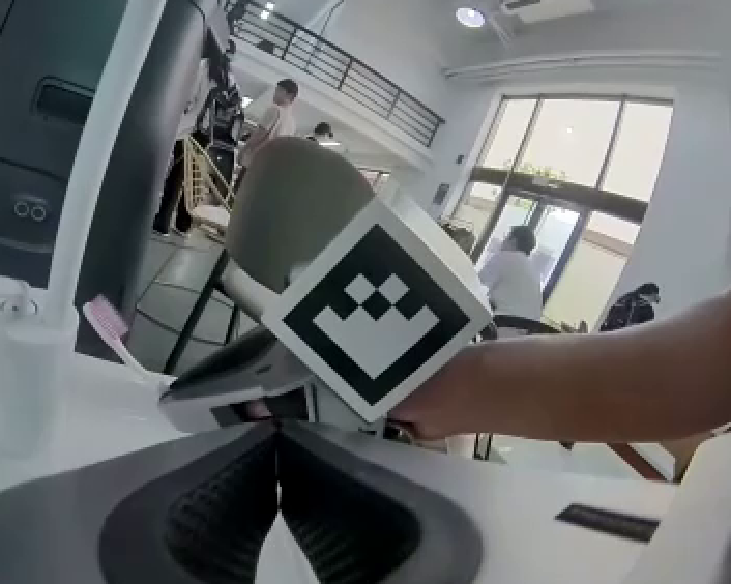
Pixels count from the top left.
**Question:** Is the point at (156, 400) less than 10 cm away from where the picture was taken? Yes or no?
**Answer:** No

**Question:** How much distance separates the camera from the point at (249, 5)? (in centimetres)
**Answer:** Estimated at 373.0 cm.

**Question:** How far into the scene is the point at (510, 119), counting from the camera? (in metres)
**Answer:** Its depth is about 5.421 m.

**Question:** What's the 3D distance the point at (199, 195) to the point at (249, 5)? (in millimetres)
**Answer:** The distance is about 5233 mm.

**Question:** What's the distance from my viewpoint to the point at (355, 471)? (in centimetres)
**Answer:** I'd say 7.5 cm.

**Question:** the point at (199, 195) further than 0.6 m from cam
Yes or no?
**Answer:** Yes

